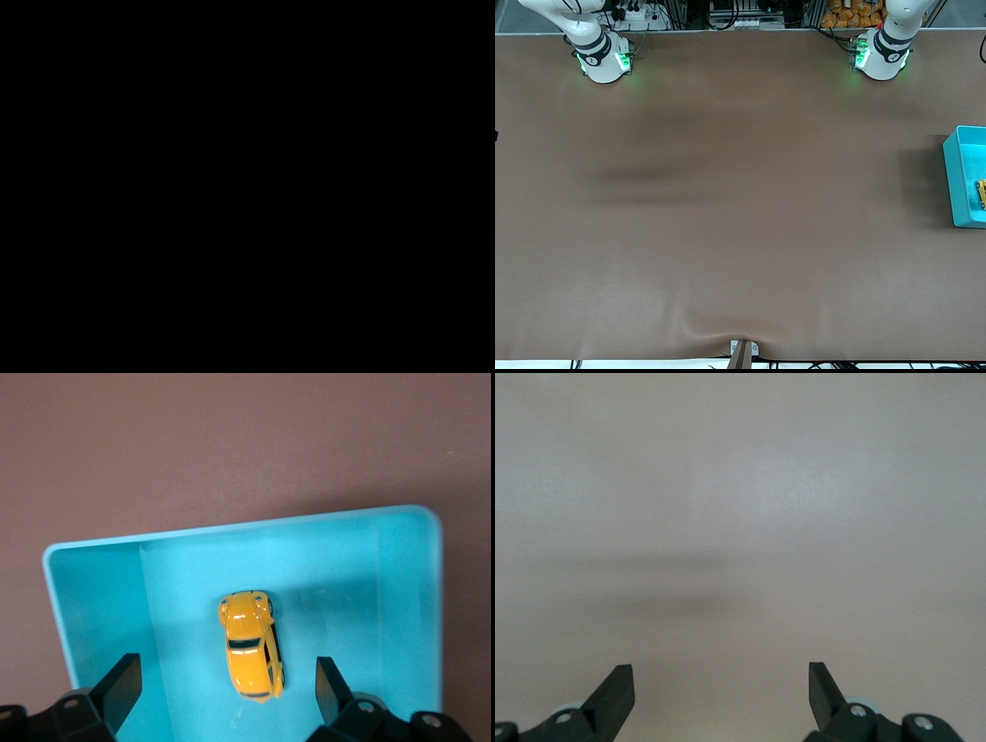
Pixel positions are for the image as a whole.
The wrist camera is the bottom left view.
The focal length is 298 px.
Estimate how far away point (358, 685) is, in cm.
27.4
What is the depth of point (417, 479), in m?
0.232
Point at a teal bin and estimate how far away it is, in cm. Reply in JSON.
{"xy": [99, 603], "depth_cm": 23.9}
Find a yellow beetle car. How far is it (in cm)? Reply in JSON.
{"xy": [251, 644], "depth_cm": 25.4}
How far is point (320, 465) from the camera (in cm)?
24.5
